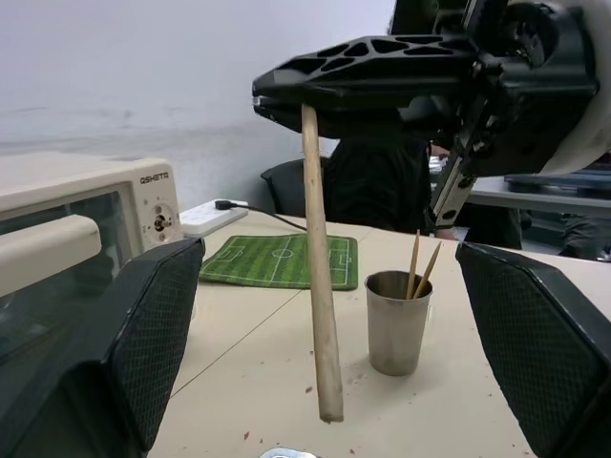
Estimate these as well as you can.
Judging from the image, how far is the spot at <293, 322> from the cup @ <399, 322> (m)?
Answer:
about 0.151 m
Checking: how far is the cup @ <399, 322> from my camera right now (m)?
Answer:
about 0.330 m
Depth to the spot at <136, 436>, please. Use m.
Answer:
about 0.064 m
